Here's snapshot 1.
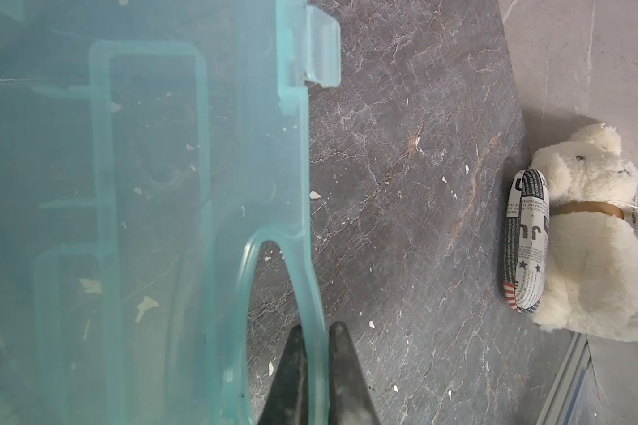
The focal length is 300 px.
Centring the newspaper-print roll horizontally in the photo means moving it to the left.
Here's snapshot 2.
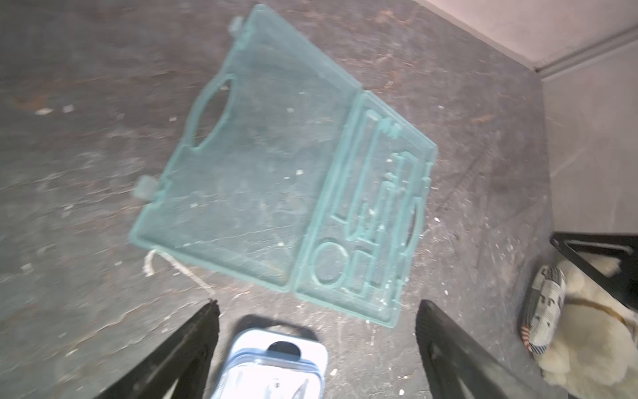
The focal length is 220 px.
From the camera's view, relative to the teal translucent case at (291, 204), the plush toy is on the right.
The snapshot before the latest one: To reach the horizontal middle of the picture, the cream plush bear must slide left.
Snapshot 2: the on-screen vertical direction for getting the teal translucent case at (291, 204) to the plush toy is down
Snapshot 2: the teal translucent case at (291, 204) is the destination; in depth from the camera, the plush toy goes closer
